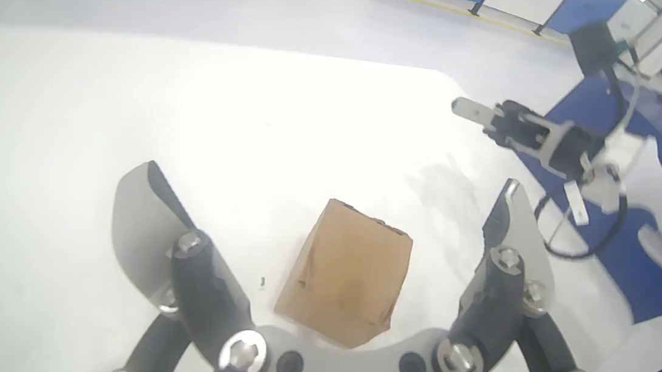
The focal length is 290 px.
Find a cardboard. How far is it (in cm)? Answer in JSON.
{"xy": [349, 271], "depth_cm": 20.7}
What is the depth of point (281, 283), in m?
0.271
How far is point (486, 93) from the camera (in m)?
2.432
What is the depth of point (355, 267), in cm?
21.0
